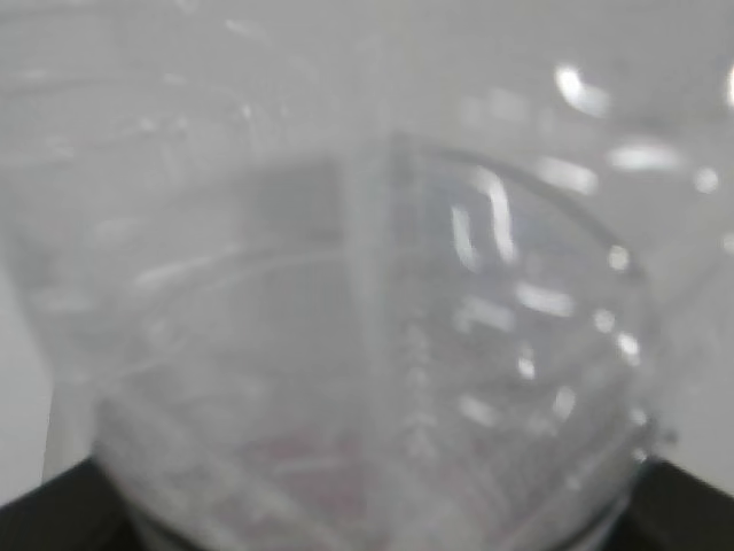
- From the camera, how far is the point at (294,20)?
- 43.3 centimeters.
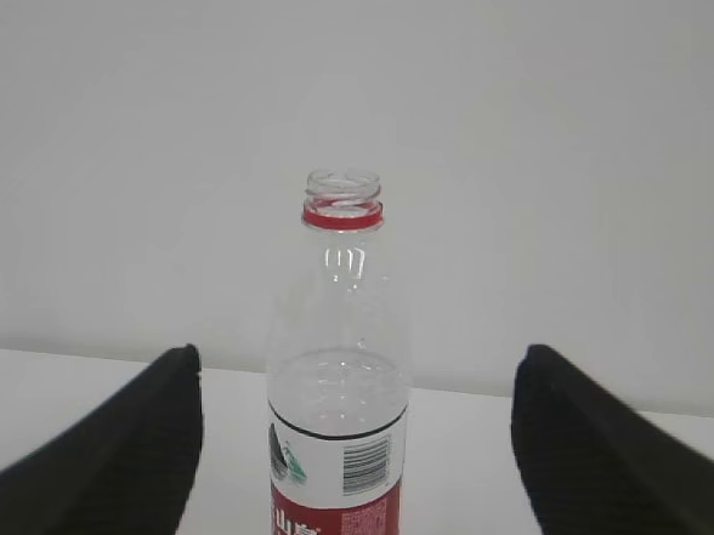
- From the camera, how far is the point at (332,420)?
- 23.7 centimeters.
